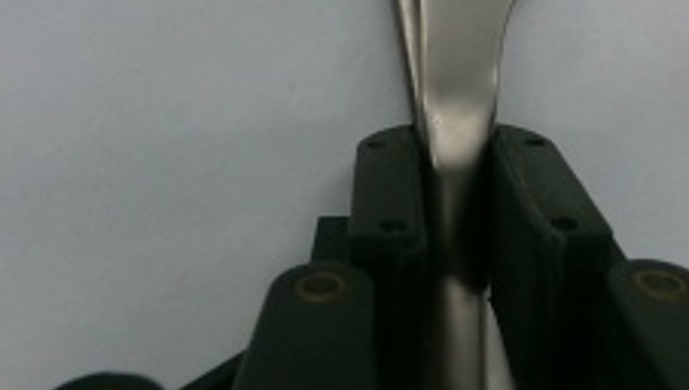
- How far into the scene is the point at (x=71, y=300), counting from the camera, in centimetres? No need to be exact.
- roughly 11 cm
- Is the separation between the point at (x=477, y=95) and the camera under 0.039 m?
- no
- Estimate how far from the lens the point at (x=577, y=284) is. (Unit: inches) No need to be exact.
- roughly 3 in
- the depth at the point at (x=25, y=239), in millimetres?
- roughly 109 mm
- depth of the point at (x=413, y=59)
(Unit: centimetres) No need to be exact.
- roughly 9 cm
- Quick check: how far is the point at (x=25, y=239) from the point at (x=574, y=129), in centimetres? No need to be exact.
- roughly 9 cm
